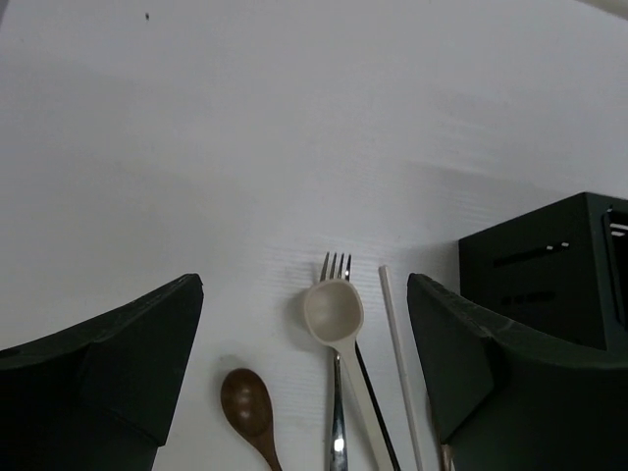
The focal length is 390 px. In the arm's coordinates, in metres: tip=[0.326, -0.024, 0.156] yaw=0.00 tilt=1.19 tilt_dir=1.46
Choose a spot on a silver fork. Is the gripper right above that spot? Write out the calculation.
Silver fork: pixel (339, 450)
Where the gripper would land: (252, 317)
Error right in the image ~ 0.068 m
Error up in the image ~ -0.096 m
Image right, in the arm's axes = (cos(yaw), sin(yaw)) = (cos(0.00), sin(0.00)) = (1.000, 0.000)
Image up, in the arm's axes = (-sin(yaw), cos(yaw)) = (0.000, 1.000)
Move = error right * image right + error up * image up = 0.068 * (1.000, 0.000) + (-0.096) * (0.000, 1.000) = (0.068, -0.096) m
Target = tip + move = (0.326, -0.024) + (0.068, -0.096) = (0.394, -0.120) m
Length of the move = sqrt(0.068**2 + (-0.096)**2) = 0.118 m
Lined up (within 0.02 m)? 0.118 >= 0.02, so no
